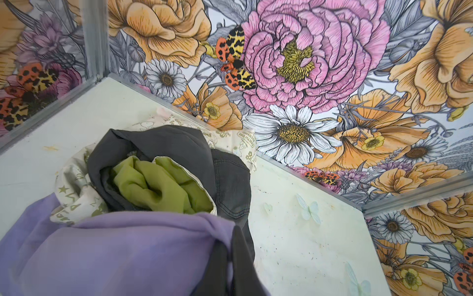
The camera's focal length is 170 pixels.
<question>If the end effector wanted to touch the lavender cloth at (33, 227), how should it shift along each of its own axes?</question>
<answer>left 0.259 meters, then down 0.105 meters, then forward 0.091 meters</answer>
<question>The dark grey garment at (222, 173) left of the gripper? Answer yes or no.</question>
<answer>yes</answer>
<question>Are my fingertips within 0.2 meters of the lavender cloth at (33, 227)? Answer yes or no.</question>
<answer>no</answer>
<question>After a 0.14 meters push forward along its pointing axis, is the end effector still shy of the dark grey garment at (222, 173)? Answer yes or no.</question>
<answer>yes</answer>
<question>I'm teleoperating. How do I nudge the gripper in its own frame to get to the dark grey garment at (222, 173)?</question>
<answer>left 0.016 meters, then down 0.163 meters, then forward 0.279 meters</answer>
